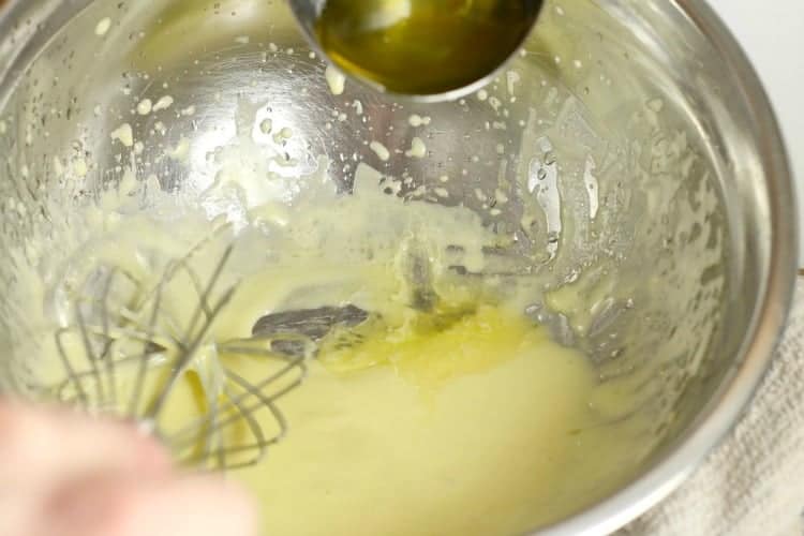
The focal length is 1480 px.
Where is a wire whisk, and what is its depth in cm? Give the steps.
Position in the image: (178, 361)
Edge pixels: (72, 313), (284, 416)
Size in the image = sqrt((284 - 72)^2 + (416 - 313)^2) = 236 px
Physical size: about 6.5 cm
Depth = focal length * physical size / size in the image = 1480 * 6.5 / 236 = 40.8 cm
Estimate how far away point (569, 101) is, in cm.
40.6
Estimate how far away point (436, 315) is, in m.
0.43
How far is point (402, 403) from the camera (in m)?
0.41
